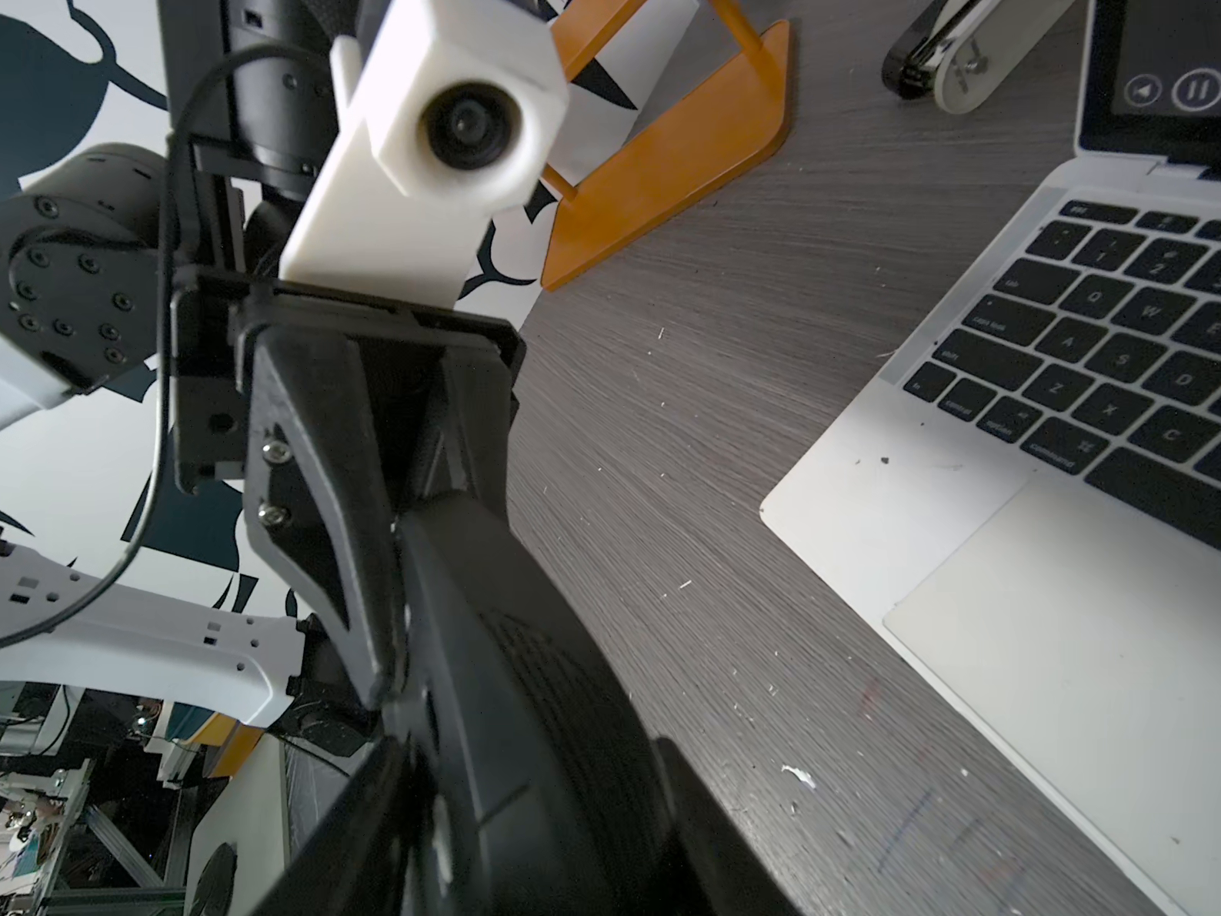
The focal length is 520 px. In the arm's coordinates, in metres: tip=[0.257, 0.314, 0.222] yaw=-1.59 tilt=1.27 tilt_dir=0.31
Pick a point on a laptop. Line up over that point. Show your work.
Laptop: pixel (1042, 505)
Where the gripper would land: (913, 837)
Error right in the image ≈ 0.091 m
Error up in the image ≈ 0.100 m
Image right, in the arm's axes = (cos(yaw), sin(yaw)) = (cos(-1.59), sin(-1.59)) = (-0.019, -1.000)
Image up, in the arm's axes = (-sin(yaw), cos(yaw)) = (1.000, -0.019)
Move = error right * image right + error up * image up = 0.091 * (-0.019, -1.000) + 0.100 * (1.000, -0.019) = (0.098, -0.093) m
Goal = tip + move = (0.257, 0.314) + (0.098, -0.093) = (0.355, 0.221) m
Length of the move = sqrt(0.098^2 + (-0.093)^2) = 0.135 m
Already lined up (within 0.02 m)? 0.135 >= 0.02, so no
